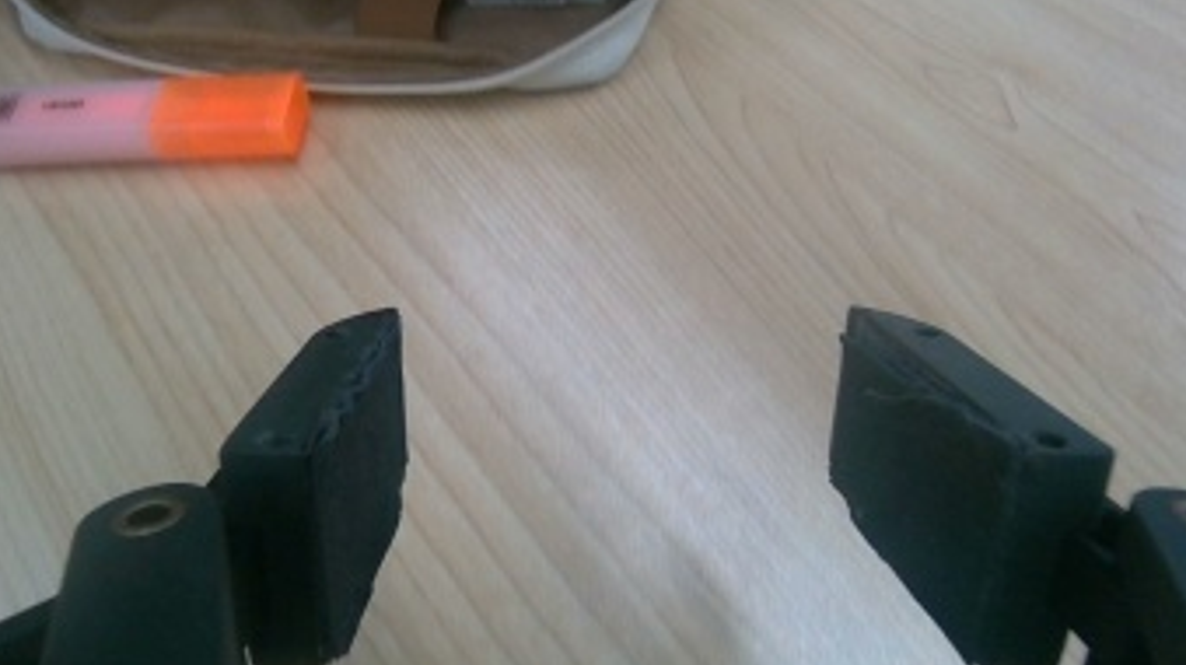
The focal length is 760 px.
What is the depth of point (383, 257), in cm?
19.9
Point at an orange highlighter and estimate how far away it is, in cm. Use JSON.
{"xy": [103, 120], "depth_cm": 20.8}
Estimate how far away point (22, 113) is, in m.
0.21
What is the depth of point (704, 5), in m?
0.24
